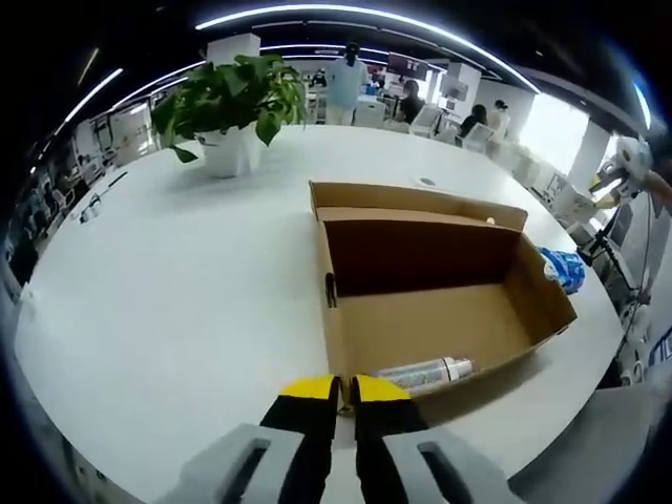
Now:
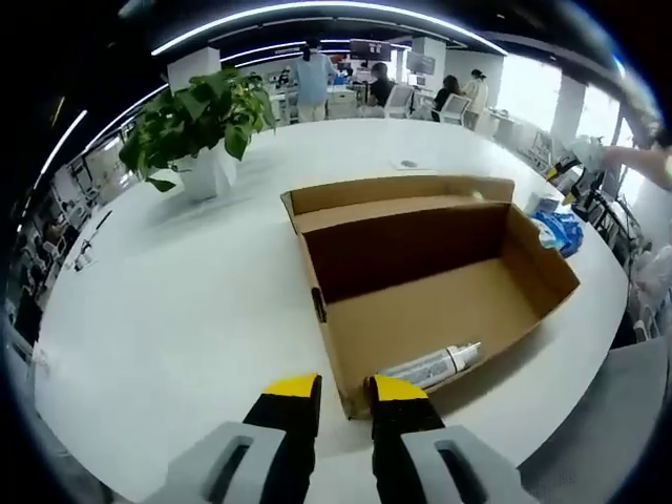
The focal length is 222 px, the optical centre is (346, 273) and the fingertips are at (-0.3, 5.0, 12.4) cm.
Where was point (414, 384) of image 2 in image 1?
[405, 388]
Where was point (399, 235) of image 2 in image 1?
[414, 243]
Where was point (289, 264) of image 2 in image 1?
[302, 255]
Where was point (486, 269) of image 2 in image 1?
[489, 292]
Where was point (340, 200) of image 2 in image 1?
[361, 200]
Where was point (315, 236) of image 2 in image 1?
[334, 228]
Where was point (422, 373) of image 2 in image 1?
[417, 378]
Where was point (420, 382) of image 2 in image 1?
[414, 387]
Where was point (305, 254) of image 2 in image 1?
[322, 243]
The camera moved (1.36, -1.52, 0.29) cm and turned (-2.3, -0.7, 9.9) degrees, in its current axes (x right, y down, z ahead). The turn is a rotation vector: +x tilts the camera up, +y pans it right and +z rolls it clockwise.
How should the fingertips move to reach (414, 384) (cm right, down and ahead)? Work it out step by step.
In image 1: (405, 388)
Lens distortion: too large to triangulate
Estimated depth ≈ 16.3 cm
Right of the camera ≈ 5.7 cm
Down from the camera ≈ 9.4 cm
Offset = (right, down, depth) - fingertips = (5.7, 9.4, 16.3) - (-0.3, 5.0, 12.4) = (6.0, 4.4, 3.9) cm
Between the fingers? no
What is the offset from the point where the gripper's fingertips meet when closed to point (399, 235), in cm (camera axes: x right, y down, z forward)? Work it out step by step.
In image 1: (414, 243)
Lens distortion: too large to triangulate
Estimated depth ≈ 22.8 cm
Right of the camera ≈ 5.6 cm
Down from the camera ≈ -4.0 cm
Offset = (right, down, depth) - fingertips = (5.6, -4.0, 22.8) - (-0.3, 5.0, 12.4) = (5.9, -9.0, 10.4) cm
Between the fingers? no
